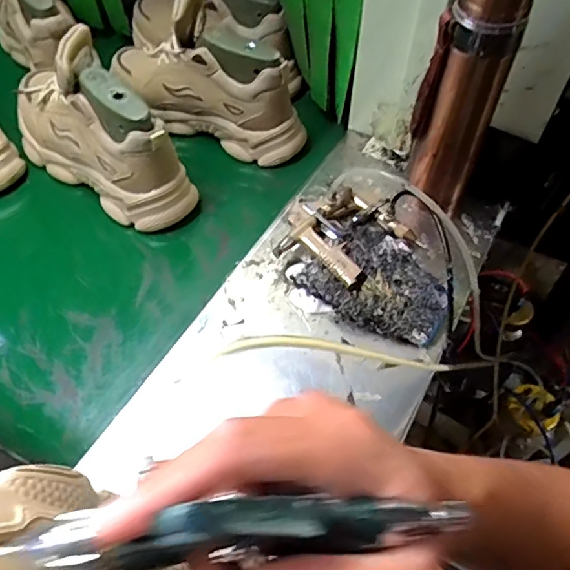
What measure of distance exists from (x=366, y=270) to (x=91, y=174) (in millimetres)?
346

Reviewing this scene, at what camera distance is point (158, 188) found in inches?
23.61

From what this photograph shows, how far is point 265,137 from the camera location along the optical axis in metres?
0.702

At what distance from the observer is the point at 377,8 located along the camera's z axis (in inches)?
23.63

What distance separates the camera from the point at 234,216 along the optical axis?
2.167 ft

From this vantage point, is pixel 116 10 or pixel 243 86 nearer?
pixel 243 86

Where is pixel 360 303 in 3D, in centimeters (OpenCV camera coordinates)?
(7.6, 1.9, 51.8)

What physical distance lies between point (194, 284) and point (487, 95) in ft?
1.206

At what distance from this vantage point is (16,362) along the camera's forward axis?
52.5 cm

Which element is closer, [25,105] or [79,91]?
[79,91]

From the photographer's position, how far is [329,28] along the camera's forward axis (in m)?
0.665

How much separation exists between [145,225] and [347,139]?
0.303 meters

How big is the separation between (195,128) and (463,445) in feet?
2.902

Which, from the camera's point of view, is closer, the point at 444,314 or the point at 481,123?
the point at 444,314

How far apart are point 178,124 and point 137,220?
0.195m

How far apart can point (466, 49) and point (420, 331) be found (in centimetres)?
26.2

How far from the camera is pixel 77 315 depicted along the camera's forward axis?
21.66 inches

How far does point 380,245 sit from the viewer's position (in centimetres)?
55.9

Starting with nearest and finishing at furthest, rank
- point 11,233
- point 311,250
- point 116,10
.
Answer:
point 311,250 < point 11,233 < point 116,10

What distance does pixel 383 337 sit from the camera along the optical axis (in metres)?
0.515

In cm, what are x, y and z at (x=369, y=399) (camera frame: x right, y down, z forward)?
(8.0, 10.8, 47.9)

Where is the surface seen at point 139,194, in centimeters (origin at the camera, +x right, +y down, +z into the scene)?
(-16.5, -10.1, 60.0)

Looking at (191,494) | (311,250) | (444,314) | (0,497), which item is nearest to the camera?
(191,494)
